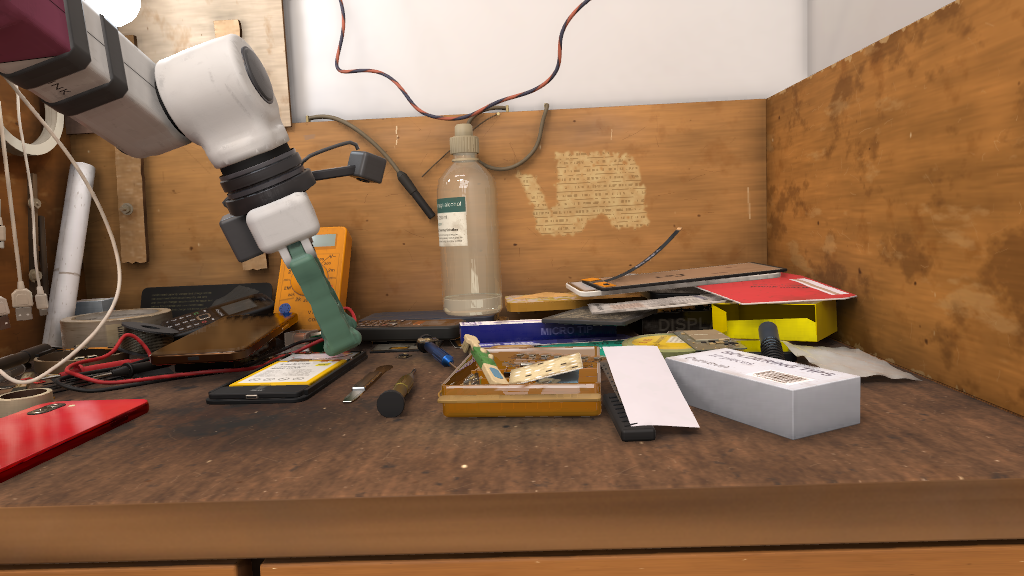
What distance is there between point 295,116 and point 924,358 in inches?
25.87

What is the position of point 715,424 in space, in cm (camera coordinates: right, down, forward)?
(11.1, 7.5, 37.4)

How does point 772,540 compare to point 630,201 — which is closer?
point 772,540

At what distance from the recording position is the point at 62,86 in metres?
0.427

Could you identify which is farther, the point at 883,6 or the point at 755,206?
the point at 755,206

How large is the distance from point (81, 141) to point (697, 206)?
69.4 centimetres

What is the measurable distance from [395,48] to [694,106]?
1.104ft

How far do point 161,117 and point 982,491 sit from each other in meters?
0.531

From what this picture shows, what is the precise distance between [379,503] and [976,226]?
1.193 feet

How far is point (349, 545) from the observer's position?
301 mm

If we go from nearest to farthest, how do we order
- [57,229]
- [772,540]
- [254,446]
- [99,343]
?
1. [772,540]
2. [254,446]
3. [99,343]
4. [57,229]

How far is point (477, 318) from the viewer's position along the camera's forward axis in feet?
2.274

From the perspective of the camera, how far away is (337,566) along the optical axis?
0.994 ft

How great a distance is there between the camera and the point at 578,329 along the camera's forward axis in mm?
601

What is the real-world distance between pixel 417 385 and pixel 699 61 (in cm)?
49.5

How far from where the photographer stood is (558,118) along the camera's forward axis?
29.54 inches

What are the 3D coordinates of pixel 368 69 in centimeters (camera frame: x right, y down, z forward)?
(-14.6, -22.2, 69.4)

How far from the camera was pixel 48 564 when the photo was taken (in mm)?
313

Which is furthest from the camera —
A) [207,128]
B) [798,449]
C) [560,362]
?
[207,128]

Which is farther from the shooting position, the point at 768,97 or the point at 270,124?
the point at 768,97

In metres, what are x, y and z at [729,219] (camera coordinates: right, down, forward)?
(0.240, -0.076, 0.755)

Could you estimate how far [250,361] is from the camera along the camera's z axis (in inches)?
24.20

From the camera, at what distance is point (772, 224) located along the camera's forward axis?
73.7cm
